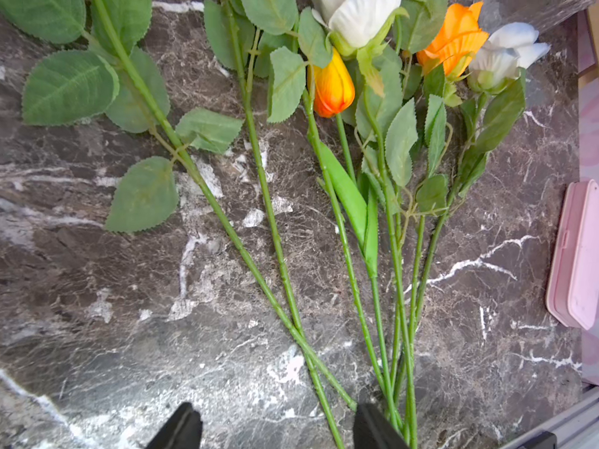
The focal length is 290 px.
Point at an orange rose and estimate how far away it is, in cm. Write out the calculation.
Location: (462, 38)
Edge pixels: (441, 28), (476, 52)
Size in pixels = sqrt((476 - 441)^2 + (52 - 28)^2) = 42 px
Real size ≈ 3.8 cm
Distance = focal length * real size / size in pixels = 290 * 3.8 / 42 = 26.2 cm
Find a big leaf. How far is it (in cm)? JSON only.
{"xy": [71, 86], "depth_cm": 15.9}
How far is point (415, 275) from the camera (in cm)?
27.4
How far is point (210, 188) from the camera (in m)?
0.20
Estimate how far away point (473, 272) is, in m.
0.34
